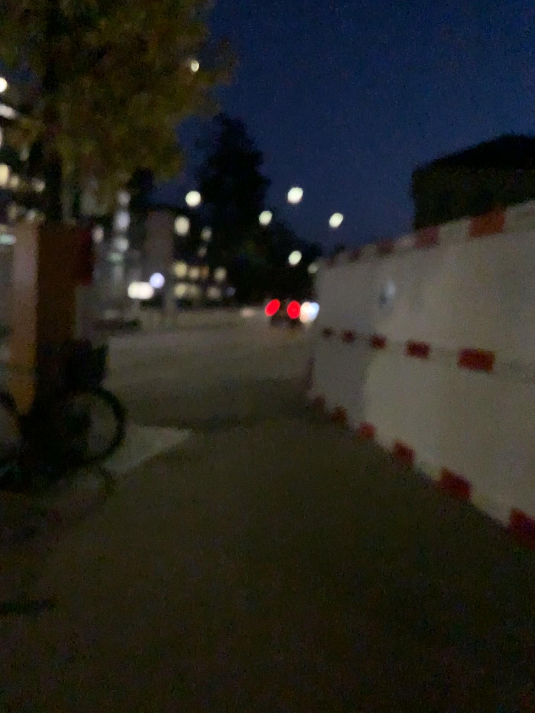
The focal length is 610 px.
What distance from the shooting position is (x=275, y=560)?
10.7ft

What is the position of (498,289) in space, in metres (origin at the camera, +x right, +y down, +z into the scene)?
(1.63, -0.41, 4.25)

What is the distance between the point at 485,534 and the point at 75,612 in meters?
2.50

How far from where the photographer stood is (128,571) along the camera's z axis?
10.0 feet

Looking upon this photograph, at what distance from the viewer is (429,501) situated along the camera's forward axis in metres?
4.42

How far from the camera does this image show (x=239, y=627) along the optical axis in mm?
2586

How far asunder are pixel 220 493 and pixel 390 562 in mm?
1477

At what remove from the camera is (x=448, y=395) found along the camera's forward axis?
16.3ft

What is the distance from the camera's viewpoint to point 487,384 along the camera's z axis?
14.3 ft

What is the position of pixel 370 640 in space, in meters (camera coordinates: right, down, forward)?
(0.43, 1.21, 2.52)

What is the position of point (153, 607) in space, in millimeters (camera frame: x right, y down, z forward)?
(-505, 1153, 2711)

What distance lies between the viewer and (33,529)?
3.55m

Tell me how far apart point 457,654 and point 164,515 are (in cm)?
200

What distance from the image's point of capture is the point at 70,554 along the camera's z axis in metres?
3.23

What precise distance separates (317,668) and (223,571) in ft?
2.95

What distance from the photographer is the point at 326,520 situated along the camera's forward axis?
391 centimetres
